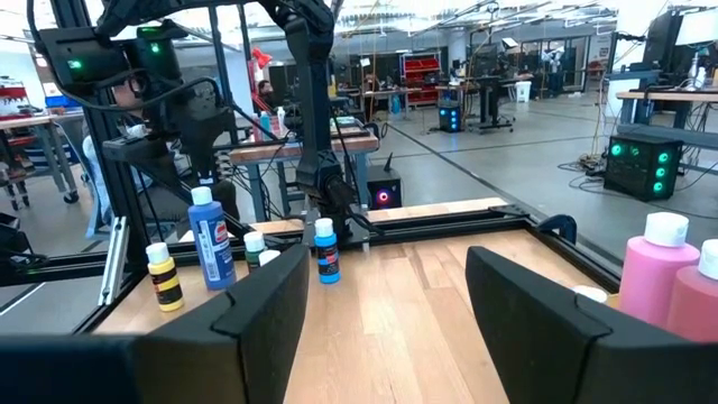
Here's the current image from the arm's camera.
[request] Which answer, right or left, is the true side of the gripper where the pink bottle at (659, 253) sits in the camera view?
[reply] Right
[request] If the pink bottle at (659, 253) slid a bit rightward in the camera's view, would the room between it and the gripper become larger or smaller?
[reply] Larger
